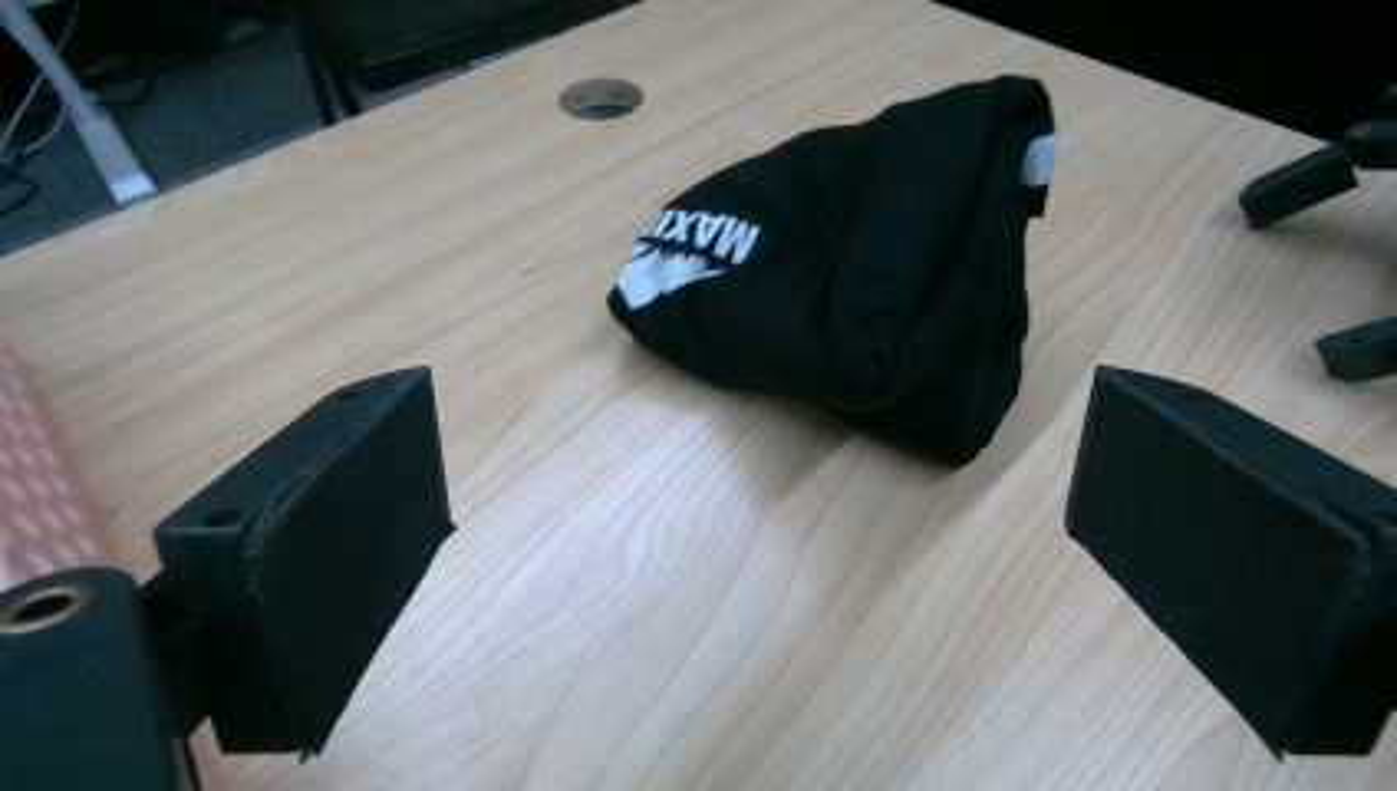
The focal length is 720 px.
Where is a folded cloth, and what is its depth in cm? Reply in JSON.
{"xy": [858, 275], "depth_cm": 20.8}
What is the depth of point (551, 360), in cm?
29.1
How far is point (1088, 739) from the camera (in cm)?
19.8
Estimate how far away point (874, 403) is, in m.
0.21
